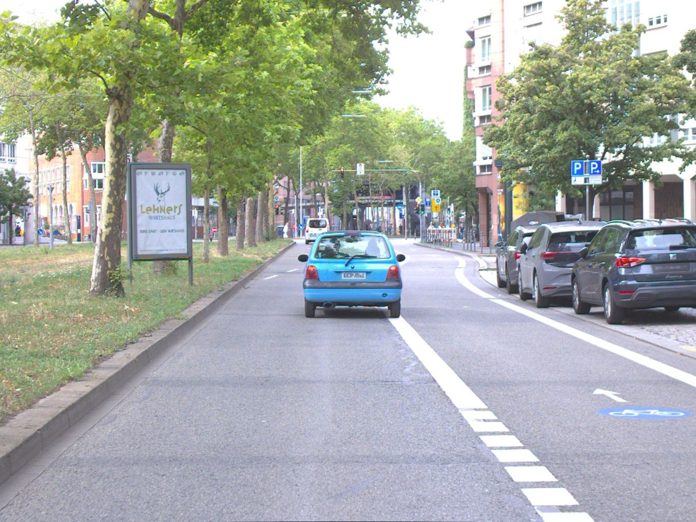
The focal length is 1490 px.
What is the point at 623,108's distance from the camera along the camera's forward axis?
48.1 metres

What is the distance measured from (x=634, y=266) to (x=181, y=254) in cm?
1143

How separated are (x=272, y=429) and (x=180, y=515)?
3.22 metres

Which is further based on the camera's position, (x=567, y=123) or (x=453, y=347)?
(x=567, y=123)

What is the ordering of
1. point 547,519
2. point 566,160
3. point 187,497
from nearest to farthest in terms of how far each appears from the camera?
point 547,519 → point 187,497 → point 566,160

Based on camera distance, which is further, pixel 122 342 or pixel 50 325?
pixel 50 325

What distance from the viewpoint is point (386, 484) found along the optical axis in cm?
860

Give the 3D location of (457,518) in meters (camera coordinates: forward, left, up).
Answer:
(7.66, -0.56, -1.31)

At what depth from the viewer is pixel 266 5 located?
3737cm

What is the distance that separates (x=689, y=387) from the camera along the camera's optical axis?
13889 millimetres

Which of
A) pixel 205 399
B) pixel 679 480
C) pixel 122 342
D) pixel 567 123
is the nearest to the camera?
pixel 679 480

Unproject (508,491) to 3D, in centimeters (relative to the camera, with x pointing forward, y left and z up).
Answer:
(850, -92, -130)

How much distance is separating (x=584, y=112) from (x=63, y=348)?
111 ft

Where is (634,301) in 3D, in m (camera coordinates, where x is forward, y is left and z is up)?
(21.56, -4.13, -0.58)

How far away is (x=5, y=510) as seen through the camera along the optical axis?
7.80 m

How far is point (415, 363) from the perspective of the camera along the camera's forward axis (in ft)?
53.5

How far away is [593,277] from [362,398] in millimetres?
12057

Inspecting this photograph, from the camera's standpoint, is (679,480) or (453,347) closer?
(679,480)

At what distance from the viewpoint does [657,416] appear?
11.8 metres

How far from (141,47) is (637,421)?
12.4m

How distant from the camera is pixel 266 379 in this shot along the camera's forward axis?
14.4 meters

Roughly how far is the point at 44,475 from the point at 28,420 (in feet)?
4.28

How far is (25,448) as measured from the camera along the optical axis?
9.01 metres
